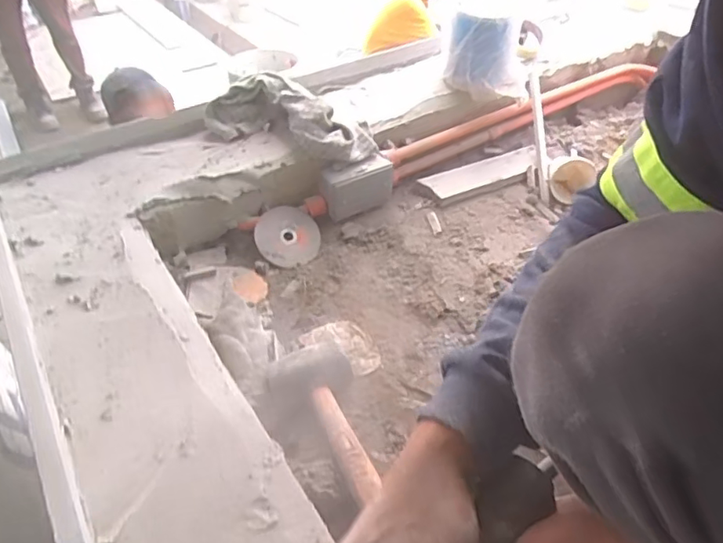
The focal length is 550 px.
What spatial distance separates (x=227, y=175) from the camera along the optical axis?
2.764 ft

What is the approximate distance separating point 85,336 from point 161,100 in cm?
133.5

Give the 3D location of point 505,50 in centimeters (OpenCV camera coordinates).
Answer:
(26.2, -40.1, 99.8)

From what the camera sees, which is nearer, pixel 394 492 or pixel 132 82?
pixel 394 492

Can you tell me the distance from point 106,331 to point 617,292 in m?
0.548

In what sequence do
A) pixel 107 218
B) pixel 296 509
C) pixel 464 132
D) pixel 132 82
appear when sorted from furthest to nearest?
pixel 132 82, pixel 464 132, pixel 107 218, pixel 296 509

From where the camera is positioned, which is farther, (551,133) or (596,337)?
(551,133)

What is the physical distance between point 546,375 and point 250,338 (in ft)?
1.713

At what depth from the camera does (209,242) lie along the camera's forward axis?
0.876 m

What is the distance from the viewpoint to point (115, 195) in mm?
810

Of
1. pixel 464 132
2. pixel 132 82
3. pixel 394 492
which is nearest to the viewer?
pixel 394 492

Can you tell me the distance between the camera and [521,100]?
106.2 centimetres

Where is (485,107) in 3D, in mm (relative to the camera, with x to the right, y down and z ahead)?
(240, -317, 1058)

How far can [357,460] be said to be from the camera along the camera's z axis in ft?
1.828

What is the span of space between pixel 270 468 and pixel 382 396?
229 mm

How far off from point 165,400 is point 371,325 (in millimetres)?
325

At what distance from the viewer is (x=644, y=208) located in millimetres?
319

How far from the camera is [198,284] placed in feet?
2.644

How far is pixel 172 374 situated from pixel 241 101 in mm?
540

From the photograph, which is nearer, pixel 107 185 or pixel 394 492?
pixel 394 492

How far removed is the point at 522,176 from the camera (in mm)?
1018

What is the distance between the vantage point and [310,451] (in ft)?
1.942

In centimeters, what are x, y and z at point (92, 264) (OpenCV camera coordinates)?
(-33.7, -0.8, 68.7)
